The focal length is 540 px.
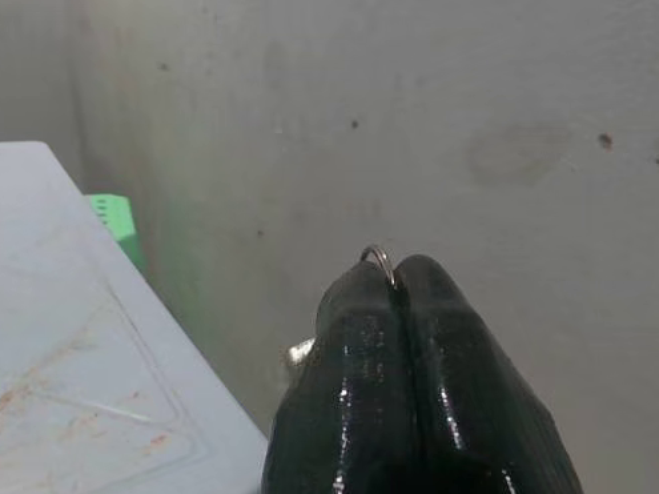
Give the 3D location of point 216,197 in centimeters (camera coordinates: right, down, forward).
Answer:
(-16.9, -7.3, 81.7)

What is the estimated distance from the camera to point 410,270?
0.295 feet

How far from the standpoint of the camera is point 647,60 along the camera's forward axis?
26.9 cm

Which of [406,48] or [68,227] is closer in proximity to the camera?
[406,48]

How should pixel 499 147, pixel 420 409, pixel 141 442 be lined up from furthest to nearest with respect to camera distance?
pixel 499 147 > pixel 141 442 > pixel 420 409

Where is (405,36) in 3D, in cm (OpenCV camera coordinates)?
(5.8, -16.2, 41.7)

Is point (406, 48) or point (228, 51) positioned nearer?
point (406, 48)

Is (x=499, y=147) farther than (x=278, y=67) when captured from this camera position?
No

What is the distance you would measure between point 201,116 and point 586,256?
25.36 inches

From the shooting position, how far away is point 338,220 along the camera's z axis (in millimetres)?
540

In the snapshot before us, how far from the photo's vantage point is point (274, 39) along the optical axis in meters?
0.603

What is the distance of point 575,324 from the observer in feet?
1.068

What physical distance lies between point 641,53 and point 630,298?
0.129 meters

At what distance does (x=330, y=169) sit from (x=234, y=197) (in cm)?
26.8

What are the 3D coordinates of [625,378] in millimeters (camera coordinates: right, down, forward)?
(169, 75, 305)

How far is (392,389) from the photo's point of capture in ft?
0.207

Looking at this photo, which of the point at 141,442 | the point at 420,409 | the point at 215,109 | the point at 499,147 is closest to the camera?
the point at 420,409

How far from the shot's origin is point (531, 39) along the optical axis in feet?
1.058

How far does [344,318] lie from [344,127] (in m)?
0.451

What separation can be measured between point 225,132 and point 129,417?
1.796ft

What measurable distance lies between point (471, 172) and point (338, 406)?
1.117 ft

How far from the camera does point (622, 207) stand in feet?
0.955

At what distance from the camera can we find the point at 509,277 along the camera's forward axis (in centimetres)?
36.3
